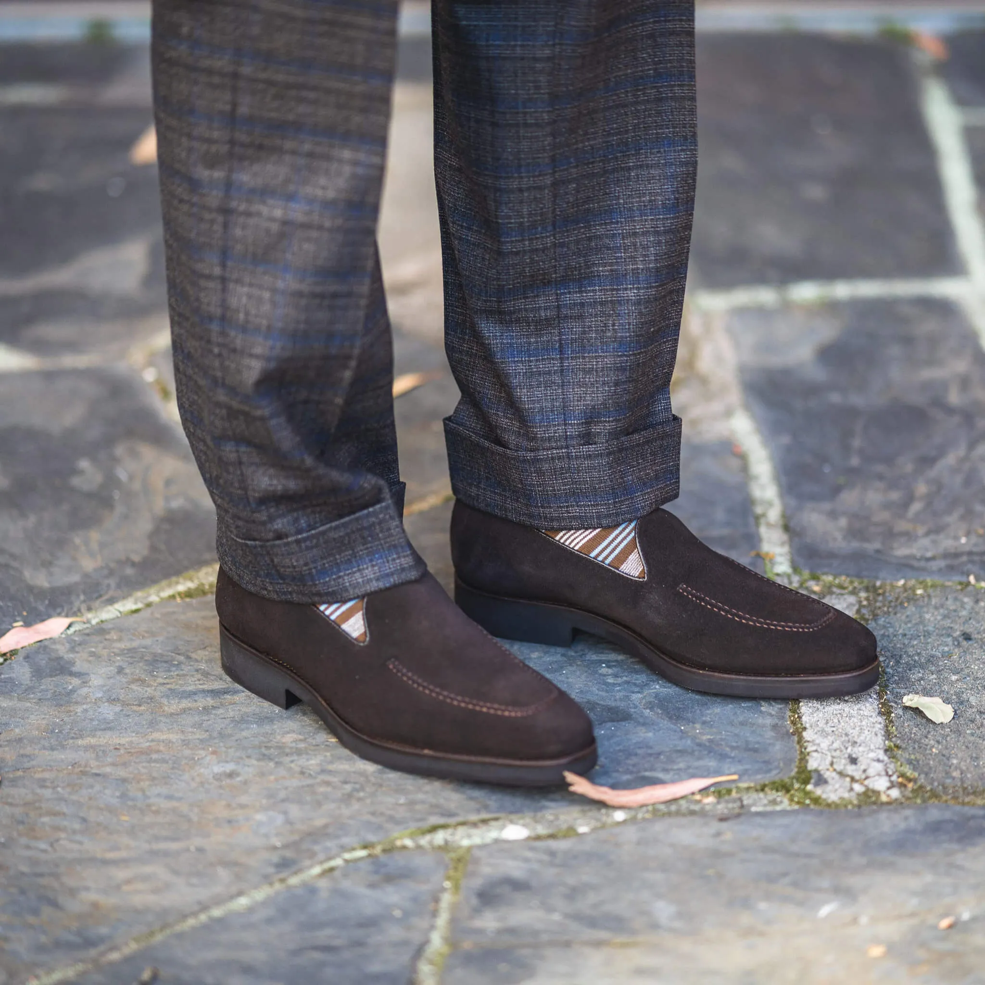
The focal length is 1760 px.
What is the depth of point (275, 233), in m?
0.94
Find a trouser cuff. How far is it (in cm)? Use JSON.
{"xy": [566, 478], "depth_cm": 110.1}
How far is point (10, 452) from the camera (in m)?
1.37
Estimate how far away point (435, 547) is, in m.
1.28
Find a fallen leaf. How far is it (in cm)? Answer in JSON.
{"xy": [641, 792], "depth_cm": 102.3}
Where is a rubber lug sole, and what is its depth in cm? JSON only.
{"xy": [618, 634], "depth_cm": 112.8}
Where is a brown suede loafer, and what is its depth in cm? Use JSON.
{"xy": [658, 606], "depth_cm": 110.2}
